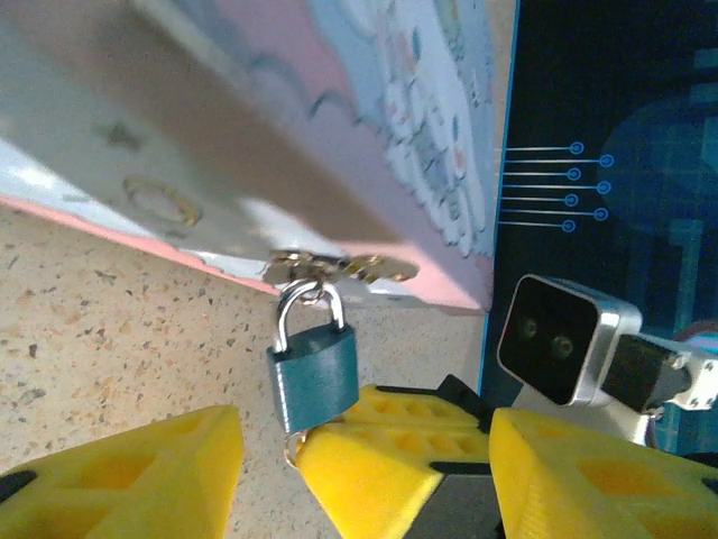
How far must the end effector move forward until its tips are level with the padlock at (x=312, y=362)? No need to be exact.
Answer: About 1 in.
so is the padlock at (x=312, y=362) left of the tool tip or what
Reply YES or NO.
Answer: YES.
